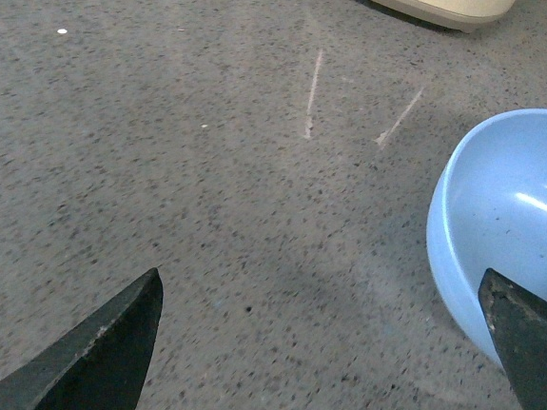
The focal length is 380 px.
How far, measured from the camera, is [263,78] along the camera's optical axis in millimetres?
245

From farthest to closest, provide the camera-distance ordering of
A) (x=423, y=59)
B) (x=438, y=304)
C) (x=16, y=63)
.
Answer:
1. (x=423, y=59)
2. (x=16, y=63)
3. (x=438, y=304)

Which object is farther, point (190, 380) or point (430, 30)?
point (430, 30)

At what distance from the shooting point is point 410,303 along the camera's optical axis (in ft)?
0.610

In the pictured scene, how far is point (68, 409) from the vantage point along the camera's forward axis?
6.4cm

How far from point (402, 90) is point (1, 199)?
0.243 meters

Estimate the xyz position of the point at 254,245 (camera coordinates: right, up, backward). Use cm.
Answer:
(-0.9, -2.1, -19.2)

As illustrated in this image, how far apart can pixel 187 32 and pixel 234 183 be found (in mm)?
122

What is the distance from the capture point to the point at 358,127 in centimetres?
23.4

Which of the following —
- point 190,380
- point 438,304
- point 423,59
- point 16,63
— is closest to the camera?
point 190,380

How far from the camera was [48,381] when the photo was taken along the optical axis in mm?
63

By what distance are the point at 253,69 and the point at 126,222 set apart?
0.127 m

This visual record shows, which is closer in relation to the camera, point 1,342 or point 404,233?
point 1,342

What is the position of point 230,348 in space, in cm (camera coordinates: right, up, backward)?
(-1.9, -6.4, -16.9)

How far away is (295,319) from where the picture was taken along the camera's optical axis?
0.178 metres

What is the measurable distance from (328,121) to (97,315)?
185 mm

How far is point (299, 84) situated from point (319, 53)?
33mm

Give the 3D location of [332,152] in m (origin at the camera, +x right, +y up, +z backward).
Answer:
(0.035, 0.031, -0.223)

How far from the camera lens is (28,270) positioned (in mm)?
177

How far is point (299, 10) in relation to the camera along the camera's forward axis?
0.914 ft

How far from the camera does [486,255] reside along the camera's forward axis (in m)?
0.202

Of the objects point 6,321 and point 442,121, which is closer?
point 6,321

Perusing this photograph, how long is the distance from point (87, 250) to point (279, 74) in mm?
156
